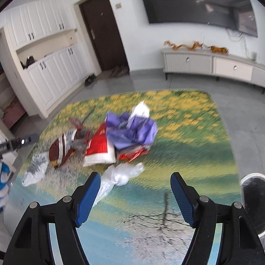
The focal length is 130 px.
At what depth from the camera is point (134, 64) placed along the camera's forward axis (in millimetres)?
1804

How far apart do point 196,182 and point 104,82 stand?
218.6cm

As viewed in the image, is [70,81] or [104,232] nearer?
[104,232]

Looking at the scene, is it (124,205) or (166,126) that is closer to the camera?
(124,205)

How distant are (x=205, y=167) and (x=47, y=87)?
7.463ft

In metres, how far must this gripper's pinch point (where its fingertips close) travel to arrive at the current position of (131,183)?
0.08

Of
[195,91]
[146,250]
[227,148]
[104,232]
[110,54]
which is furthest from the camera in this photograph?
[110,54]

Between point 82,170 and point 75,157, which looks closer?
point 82,170

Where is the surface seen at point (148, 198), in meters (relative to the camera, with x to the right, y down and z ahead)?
(0.024, 0.100, 0.169)

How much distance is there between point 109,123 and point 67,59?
249.4cm

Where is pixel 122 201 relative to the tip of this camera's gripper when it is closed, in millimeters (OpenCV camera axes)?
(-20, 61, 49)

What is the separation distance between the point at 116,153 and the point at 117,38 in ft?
8.64

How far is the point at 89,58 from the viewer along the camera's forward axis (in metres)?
2.31

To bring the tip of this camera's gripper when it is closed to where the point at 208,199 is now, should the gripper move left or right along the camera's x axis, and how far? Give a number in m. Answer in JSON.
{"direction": "right", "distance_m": 0.046}

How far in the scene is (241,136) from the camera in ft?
2.22

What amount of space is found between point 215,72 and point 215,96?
414 mm

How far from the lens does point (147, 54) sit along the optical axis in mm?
1607

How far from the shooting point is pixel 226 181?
0.483 ft

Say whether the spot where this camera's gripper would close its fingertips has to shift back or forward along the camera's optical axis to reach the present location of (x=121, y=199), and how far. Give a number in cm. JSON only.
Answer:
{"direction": "forward", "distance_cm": 5.3}

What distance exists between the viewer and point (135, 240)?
126 mm

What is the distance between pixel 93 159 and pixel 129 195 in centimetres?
9.1

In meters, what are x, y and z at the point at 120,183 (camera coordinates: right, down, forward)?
(-0.020, 0.080, 0.187)

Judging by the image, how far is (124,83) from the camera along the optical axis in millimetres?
1767

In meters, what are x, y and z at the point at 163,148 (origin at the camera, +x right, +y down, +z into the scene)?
(0.059, 0.029, 0.230)

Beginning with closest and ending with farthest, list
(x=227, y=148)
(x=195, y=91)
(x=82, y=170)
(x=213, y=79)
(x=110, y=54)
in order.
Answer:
1. (x=227, y=148)
2. (x=82, y=170)
3. (x=195, y=91)
4. (x=213, y=79)
5. (x=110, y=54)

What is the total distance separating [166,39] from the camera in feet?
4.31

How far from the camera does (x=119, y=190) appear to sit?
19.1cm
